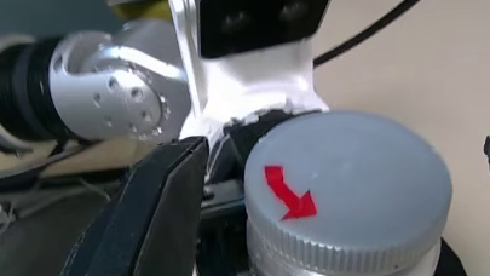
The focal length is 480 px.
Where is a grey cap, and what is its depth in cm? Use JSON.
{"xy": [347, 193], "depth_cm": 12.0}
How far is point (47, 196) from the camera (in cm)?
126.8
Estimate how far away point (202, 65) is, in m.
0.193
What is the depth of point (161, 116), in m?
0.267
